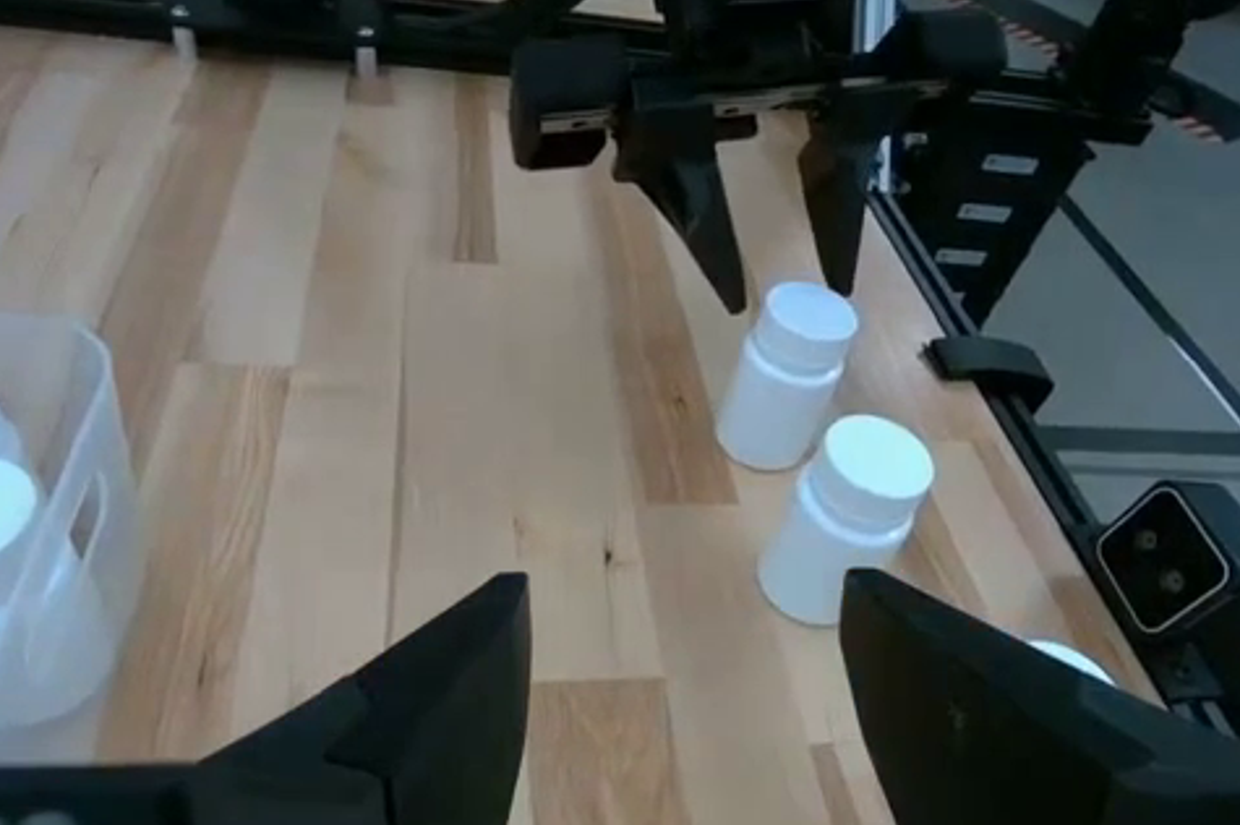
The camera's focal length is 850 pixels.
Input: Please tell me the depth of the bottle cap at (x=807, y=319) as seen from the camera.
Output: 0.312 metres
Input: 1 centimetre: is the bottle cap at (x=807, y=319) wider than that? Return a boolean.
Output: True
